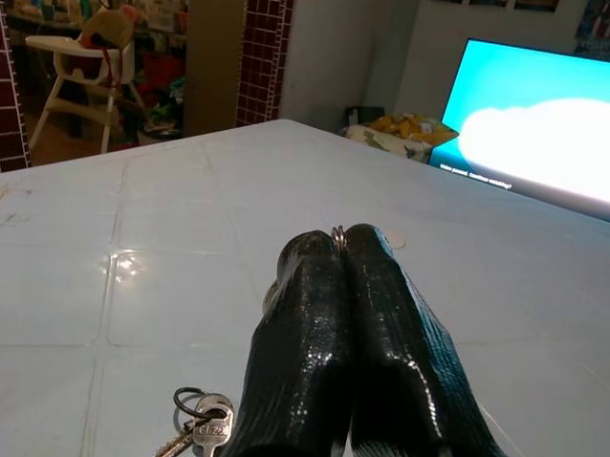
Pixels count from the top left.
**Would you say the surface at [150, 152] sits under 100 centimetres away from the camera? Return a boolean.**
true

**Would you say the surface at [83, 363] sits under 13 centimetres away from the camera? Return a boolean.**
false

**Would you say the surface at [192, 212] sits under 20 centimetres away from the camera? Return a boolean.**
false

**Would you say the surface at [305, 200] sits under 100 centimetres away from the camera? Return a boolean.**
true

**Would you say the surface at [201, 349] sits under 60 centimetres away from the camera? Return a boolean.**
true

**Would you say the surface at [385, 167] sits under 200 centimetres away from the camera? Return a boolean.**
true

